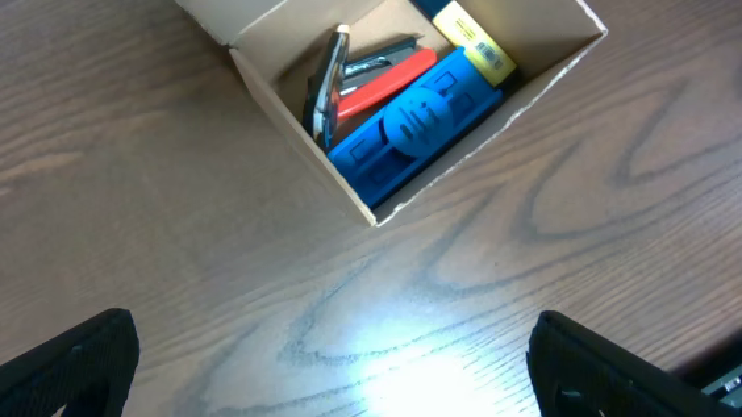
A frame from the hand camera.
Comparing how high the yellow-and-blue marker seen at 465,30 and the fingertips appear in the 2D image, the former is higher.
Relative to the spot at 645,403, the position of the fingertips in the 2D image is higher.
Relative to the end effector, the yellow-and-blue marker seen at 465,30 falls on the right.
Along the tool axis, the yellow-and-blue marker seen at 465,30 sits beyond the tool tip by 294 mm.
